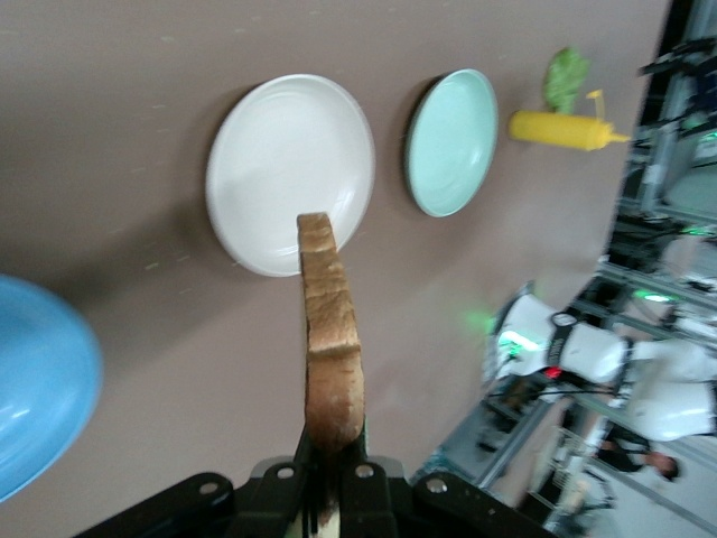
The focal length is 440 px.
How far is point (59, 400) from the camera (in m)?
0.35
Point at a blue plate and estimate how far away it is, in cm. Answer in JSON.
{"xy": [39, 382], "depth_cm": 34.2}
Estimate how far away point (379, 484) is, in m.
0.11
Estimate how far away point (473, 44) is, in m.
0.61
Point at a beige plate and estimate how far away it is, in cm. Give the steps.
Location: (289, 172)
Edges: (290, 75), (290, 276)
Span in pixels = 276 − 75 = 201 px
Real span ≈ 20.0 cm
Distance = focal length × real span / span in pixels = 440 × 20.0 / 201 = 43.8 cm
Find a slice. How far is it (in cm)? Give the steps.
Location: (329, 336)
Edges: (306, 335), (357, 333)
Span in pixels = √((357 − 306)² + (335 − 333)²) = 51 px
Real span ≈ 1.7 cm
Distance = focal length × real span / span in pixels = 440 × 1.7 / 51 = 14.7 cm
